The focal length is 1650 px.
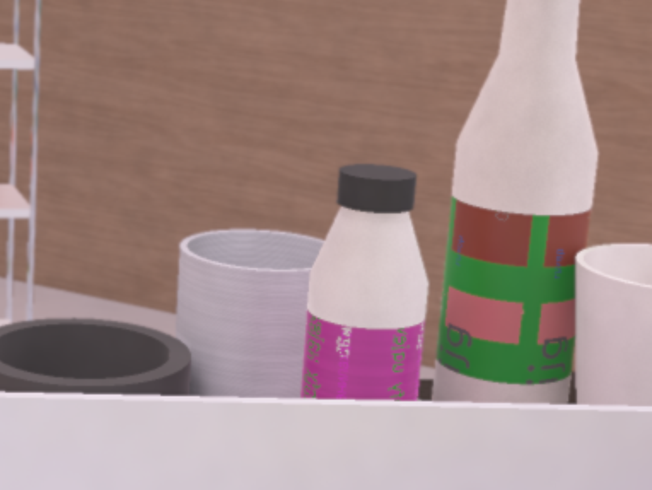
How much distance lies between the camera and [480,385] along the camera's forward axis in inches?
28.34

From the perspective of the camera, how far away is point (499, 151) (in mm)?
698

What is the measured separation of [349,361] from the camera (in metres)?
0.635

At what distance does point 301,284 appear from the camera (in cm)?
70.0

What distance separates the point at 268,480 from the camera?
1.882ft

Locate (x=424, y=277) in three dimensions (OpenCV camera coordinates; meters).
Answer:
(0.038, 0.013, 0.644)

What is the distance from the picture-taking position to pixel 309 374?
2.125 ft

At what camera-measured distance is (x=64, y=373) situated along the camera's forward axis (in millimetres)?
730

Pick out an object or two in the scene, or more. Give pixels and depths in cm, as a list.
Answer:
- bottle (521, 195): 69.8 cm

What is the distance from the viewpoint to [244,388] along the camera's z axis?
706mm
